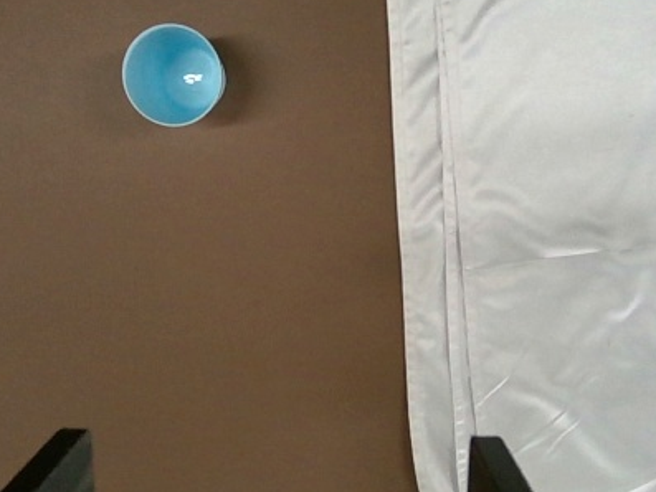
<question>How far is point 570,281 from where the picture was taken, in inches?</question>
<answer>23.5 in</answer>
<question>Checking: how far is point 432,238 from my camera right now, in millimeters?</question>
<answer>589 mm</answer>
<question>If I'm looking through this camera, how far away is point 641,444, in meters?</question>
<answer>0.634 m</answer>
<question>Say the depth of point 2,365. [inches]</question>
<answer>24.4 in</answer>
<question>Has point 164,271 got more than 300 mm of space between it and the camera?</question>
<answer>Yes</answer>
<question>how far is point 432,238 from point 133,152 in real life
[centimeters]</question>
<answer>28.3 cm</answer>
